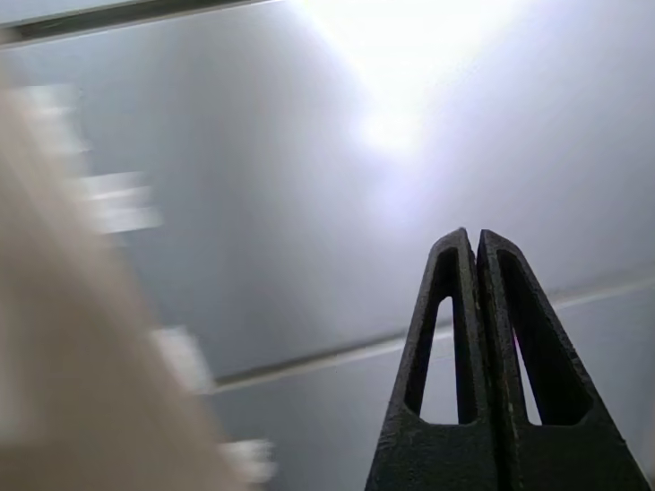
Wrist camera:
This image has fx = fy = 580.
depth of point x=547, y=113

approximately 52.4 centimeters

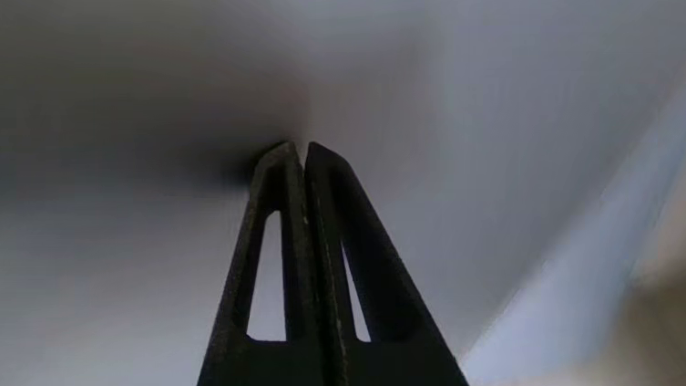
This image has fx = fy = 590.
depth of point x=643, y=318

approximately 118.2 centimeters

